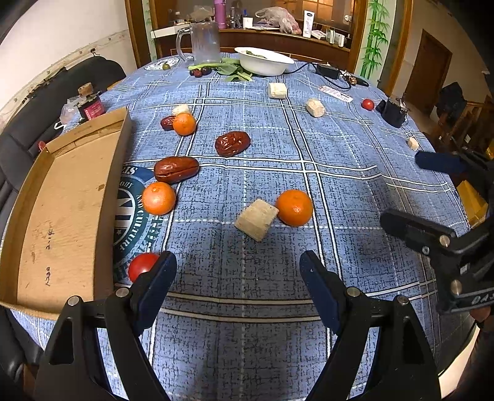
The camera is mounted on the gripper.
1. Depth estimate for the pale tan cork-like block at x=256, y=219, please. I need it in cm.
It's roughly 14.4 centimeters from the lens.
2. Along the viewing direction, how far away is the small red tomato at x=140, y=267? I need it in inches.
The camera is 4.8 inches from the small red tomato at x=140, y=267.
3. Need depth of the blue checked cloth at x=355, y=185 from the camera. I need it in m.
Around 0.199 meters.
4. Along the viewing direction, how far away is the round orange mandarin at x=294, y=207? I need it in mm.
156 millimeters from the camera.
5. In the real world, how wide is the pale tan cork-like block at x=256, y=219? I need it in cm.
2.4 centimeters, roughly.
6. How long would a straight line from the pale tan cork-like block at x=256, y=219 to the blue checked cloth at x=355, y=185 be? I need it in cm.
14.4 centimeters
